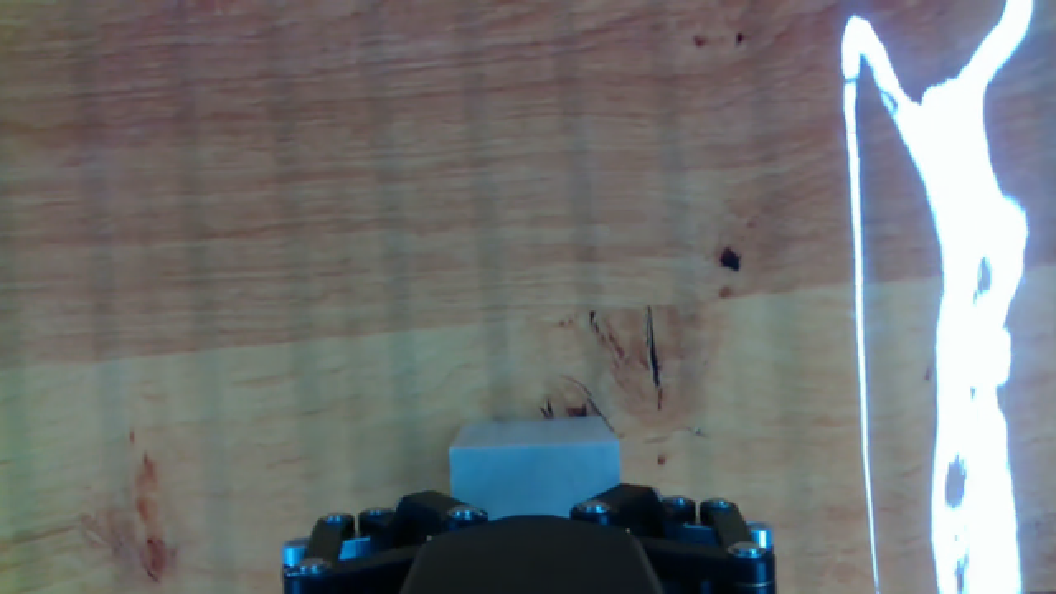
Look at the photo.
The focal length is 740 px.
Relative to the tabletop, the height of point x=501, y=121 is 0.0 centimetres.
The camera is 31.2 centimetres above the tabletop.
